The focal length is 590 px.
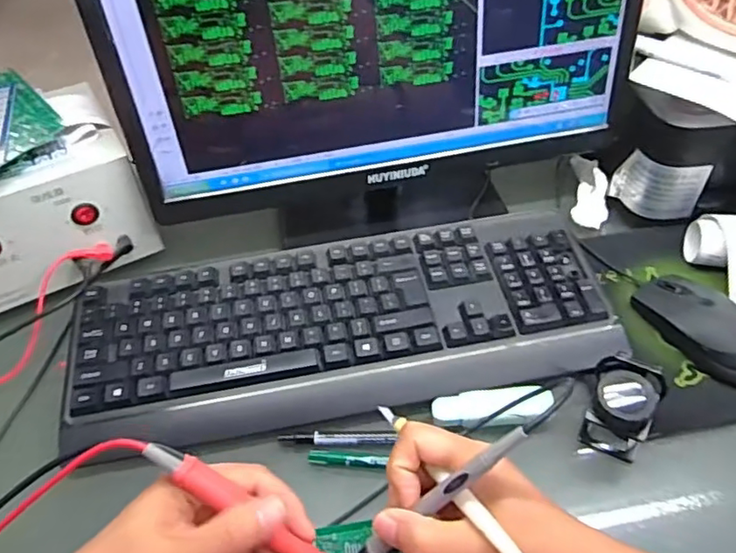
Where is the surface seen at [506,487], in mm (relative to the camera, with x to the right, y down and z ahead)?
(72, 110, 310)

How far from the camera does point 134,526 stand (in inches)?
11.39

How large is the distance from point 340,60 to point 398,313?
0.679 feet

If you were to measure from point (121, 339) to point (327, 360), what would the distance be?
0.165m

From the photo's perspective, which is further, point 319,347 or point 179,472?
point 319,347

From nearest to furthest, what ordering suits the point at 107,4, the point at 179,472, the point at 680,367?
the point at 179,472 < the point at 107,4 < the point at 680,367

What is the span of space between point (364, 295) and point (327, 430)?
11.3 cm

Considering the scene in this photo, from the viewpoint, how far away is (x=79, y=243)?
20.63 inches

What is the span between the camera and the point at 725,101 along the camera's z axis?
0.507m

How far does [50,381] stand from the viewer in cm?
48.6

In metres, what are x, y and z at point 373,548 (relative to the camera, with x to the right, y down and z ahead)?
(0.003, 0.148, 0.323)

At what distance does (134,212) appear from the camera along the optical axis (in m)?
0.537

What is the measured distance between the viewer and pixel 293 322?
47.4cm

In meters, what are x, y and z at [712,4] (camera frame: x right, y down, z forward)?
(0.306, -0.241, 0.525)

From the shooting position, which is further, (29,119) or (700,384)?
(29,119)

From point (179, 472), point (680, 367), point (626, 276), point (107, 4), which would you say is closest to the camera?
point (179, 472)

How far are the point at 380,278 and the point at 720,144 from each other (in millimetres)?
318

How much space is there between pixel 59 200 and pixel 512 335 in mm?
388

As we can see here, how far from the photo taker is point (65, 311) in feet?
1.643

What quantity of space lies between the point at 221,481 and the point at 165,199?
290 millimetres

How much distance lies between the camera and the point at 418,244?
1.706 ft

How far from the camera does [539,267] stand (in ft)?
1.643
